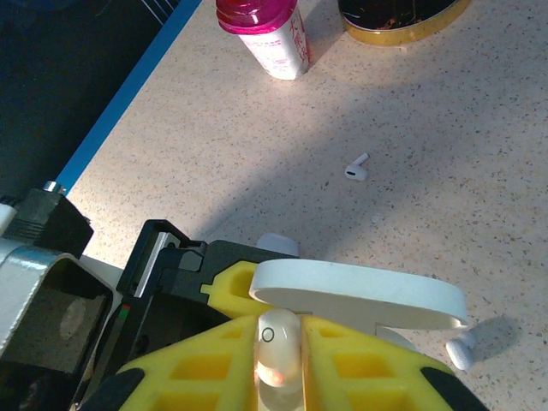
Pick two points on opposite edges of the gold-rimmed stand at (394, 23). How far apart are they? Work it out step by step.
Real size ≈ 11.9 cm
Edge pixels: (343, 23), (450, 23)
Size in the image = 450 - 343 = 107 px
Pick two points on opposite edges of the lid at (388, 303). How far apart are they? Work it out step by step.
Real size ≈ 5.6 cm
Edge pixels: (251, 282), (467, 316)
Size in the image = √((467 - 251)² + (316 - 282)²) = 219 px
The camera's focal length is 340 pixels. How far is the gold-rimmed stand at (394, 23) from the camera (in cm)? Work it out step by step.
Distance from the camera = focal length · real size / size in the image = 340 · 11.9 / 107 = 37.8 cm
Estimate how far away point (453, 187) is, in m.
0.300
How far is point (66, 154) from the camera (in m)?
0.588
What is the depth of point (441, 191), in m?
0.303
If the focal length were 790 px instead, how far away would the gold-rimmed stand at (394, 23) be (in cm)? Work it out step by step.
Distance from the camera = focal length · real size / size in the image = 790 · 11.9 / 107 = 87.9 cm
